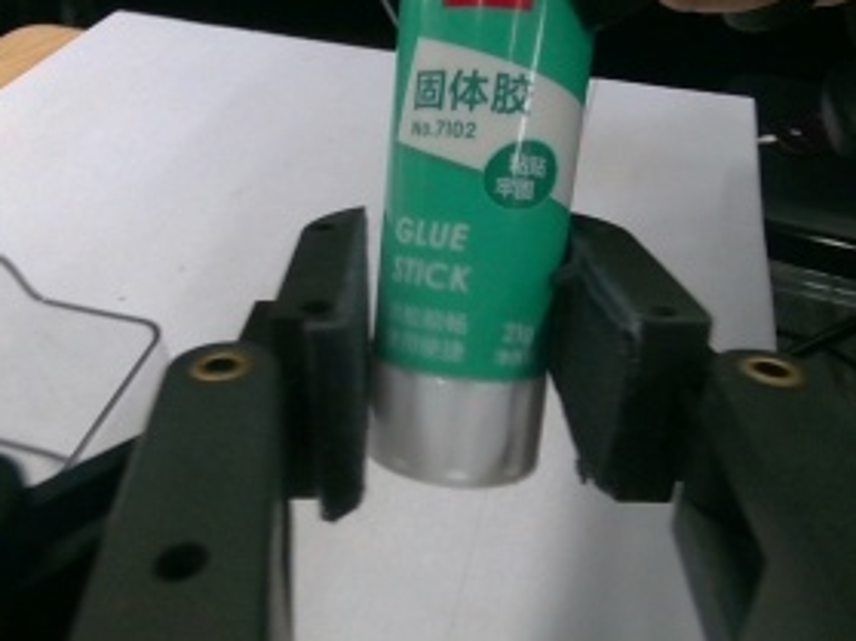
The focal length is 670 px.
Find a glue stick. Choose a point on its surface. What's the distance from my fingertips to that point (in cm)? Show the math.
Where the fingertips would meet: pixel (443, 302), depth ≈ 10.8 cm
Glue stick: pixel (492, 50), depth ≈ 8.9 cm
Forward = object depth - fingertip depth = 8.9 - 10.8 = -1.9 cm
Right of the fingertips ≈ 0.6 cm
Down from the fingertips ≈ -3.3 cm
Total distance = √(forward² + right² + down²) = √((-1.9)² + 0.6² + (-3.3)²) = 3.9 cm
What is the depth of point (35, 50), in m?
0.560
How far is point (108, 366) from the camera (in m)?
0.200
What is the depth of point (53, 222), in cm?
35.9
